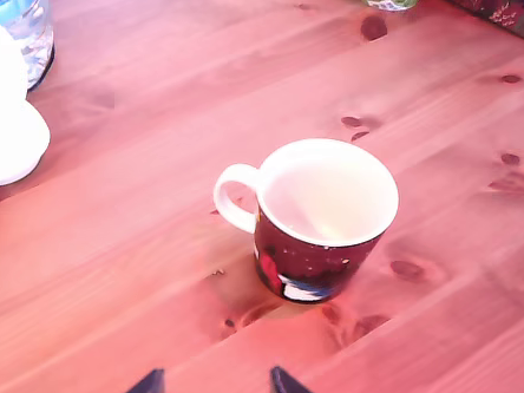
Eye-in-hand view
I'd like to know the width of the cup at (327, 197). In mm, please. 92 mm
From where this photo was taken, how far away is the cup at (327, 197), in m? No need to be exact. 0.36 m
